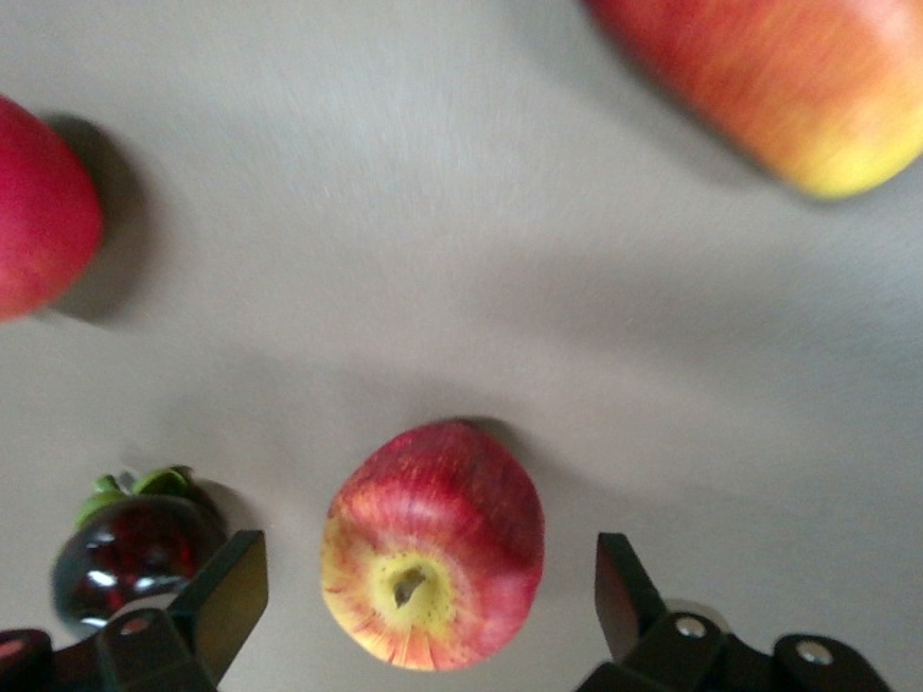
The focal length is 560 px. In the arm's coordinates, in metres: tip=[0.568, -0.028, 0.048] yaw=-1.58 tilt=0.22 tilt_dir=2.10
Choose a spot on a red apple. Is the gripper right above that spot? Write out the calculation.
Red apple: pixel (433, 544)
Going straight down, the gripper lands at: (430, 563)
Gap right in the image: about 0.004 m
Gap up in the image: about 0.012 m
Image right, in the arm's axes = (cos(yaw), sin(yaw)) = (cos(-1.58), sin(-1.58)) = (-0.009, -1.000)
Image up, in the arm's axes = (-sin(yaw), cos(yaw)) = (1.000, -0.009)
Move = gap right * image right + gap up * image up = 0.004 * (-0.009, -1.000) + 0.012 * (1.000, -0.009) = (0.012, -0.004) m
New position = tip + move = (0.568, -0.028) + (0.012, -0.004) = (0.580, -0.032) m
Distance to move = sqrt(0.012^2 + (-0.004)^2) = 0.013 m
Lined up (within 0.02 m)? 0.013 < 0.02, so yes
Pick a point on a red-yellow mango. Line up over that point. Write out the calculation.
Red-yellow mango: pixel (778, 81)
Going straight down, the gripper lands at: (430, 563)
Gap right in the image: about 0.087 m
Gap up in the image: about 0.128 m
Image right, in the arm's axes = (cos(yaw), sin(yaw)) = (cos(-1.58), sin(-1.58)) = (-0.009, -1.000)
Image up, in the arm's axes = (-sin(yaw), cos(yaw)) = (1.000, -0.009)
Move = gap right * image right + gap up * image up = 0.087 * (-0.009, -1.000) + 0.128 * (1.000, -0.009) = (0.127, -0.088) m
New position = tip + move = (0.568, -0.028) + (0.127, -0.088) = (0.695, -0.116) m
Distance to move = sqrt(0.127^2 + (-0.088)^2) = 0.155 m
Lined up before moving (within 0.02 m)? 0.155 >= 0.02, so no
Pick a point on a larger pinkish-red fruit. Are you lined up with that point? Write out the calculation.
Larger pinkish-red fruit: pixel (38, 208)
Going straight down, the gripper lands at: (430, 563)
Gap right in the image: about -0.127 m
Gap up in the image: about 0.106 m
Image right, in the arm's axes = (cos(yaw), sin(yaw)) = (cos(-1.58), sin(-1.58)) = (-0.009, -1.000)
Image up, in the arm's axes = (-sin(yaw), cos(yaw)) = (1.000, -0.009)
Move = gap right * image right + gap up * image up = -0.127 * (-0.009, -1.000) + 0.106 * (1.000, -0.009) = (0.107, 0.126) m
New position = tip + move = (0.568, -0.028) + (0.107, 0.126) = (0.675, 0.098) m
Distance to move = sqrt(0.107^2 + 0.126^2) = 0.165 m
Lined up (within 0.02 m)? 0.165 >= 0.02, so no
